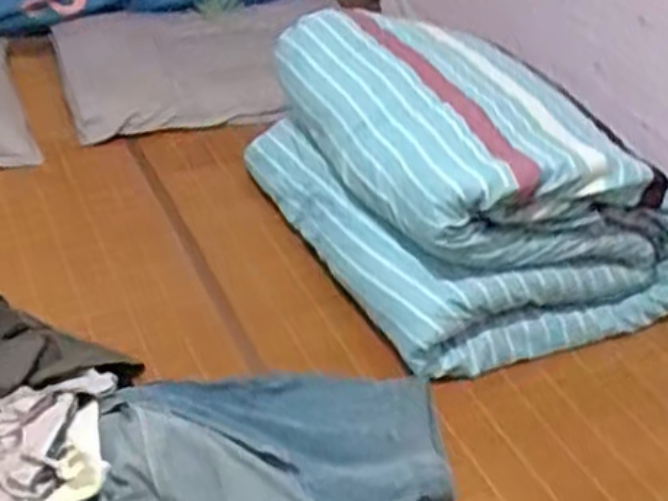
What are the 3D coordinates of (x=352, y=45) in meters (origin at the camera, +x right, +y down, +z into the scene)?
(0.032, -0.350, 1.619)

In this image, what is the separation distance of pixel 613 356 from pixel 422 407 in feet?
1.12

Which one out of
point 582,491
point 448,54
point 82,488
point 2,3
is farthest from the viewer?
point 2,3

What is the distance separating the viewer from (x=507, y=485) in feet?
4.27

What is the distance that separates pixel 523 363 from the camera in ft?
4.73

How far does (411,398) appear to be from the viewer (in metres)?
1.37

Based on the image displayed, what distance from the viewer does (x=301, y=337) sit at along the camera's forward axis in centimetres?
164.1

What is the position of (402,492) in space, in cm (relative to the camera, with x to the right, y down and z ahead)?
(8.4, 30.0, 117.5)

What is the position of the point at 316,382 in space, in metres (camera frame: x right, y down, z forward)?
(-0.026, 0.193, 1.387)

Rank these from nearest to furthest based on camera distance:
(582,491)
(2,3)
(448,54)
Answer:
(582,491)
(448,54)
(2,3)

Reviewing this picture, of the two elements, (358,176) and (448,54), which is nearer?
(358,176)

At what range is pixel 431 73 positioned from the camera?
5.293 ft

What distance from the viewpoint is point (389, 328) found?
142.9 centimetres

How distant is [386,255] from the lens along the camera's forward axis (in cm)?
148.9

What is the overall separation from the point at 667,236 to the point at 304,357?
24.41 inches

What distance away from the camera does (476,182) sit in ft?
4.31

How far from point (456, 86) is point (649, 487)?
2.352ft

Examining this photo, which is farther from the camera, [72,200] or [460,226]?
[72,200]

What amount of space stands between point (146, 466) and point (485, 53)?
1.03 m

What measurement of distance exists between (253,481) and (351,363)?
1.771 feet

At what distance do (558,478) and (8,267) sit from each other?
3.371 feet

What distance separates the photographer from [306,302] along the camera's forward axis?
1.67 meters

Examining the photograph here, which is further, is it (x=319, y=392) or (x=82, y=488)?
(x=319, y=392)
